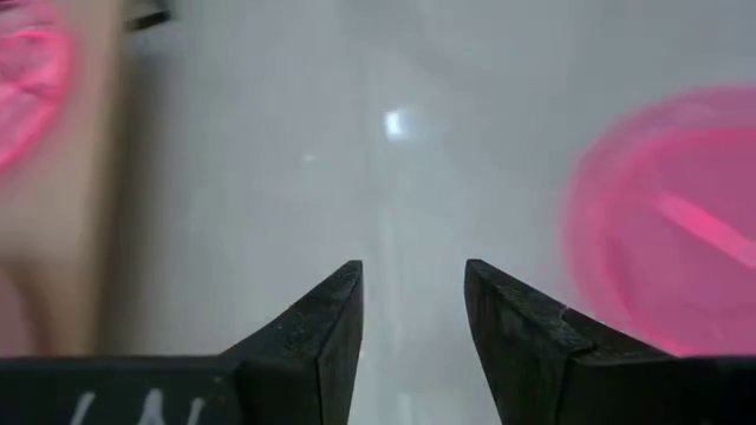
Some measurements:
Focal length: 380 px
lateral offset of the hot pink plate at pixel column 673, row 236 from the gripper fingers?
13.4 cm to the right
